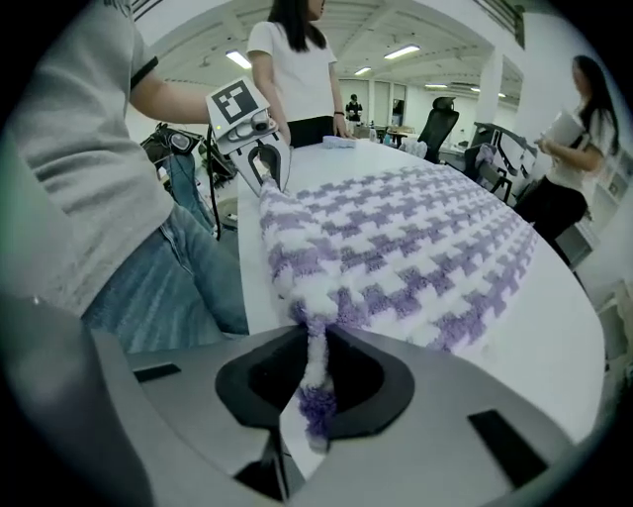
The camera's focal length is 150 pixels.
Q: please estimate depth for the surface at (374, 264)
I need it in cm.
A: The surface at (374, 264) has a depth from the camera of 15.7 centimeters.
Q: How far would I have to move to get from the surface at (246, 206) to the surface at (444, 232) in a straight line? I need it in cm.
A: The vector from the surface at (246, 206) to the surface at (444, 232) has a length of 35.6 centimeters.
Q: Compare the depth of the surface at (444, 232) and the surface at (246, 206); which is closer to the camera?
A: Checking the surface at (444, 232) against the surface at (246, 206), the one with less depth is the surface at (444, 232).
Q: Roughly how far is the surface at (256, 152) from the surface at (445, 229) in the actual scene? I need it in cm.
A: As the crow flies, the surface at (256, 152) to the surface at (445, 229) is 32.1 centimeters.
